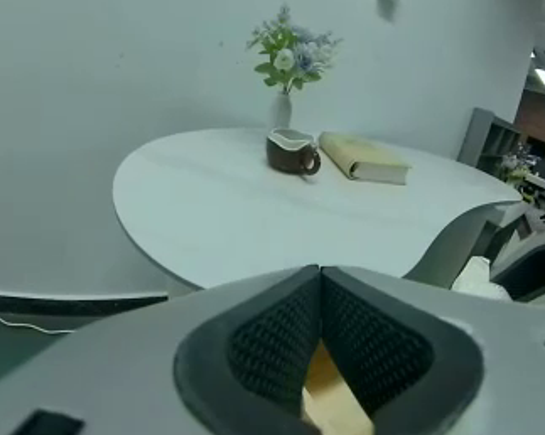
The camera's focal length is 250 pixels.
the point at column 459, row 208 camera range - 471 mm
depth to the point at column 539, row 56 - 2156 mm
the point at column 95, row 9/the point at column 503, row 110 farther from lens - the point at column 503, row 110
proximity winner the point at column 260, row 193 vs the point at column 388, row 2 - the point at column 260, row 193
camera depth of the point at column 135, row 176 - 361 mm
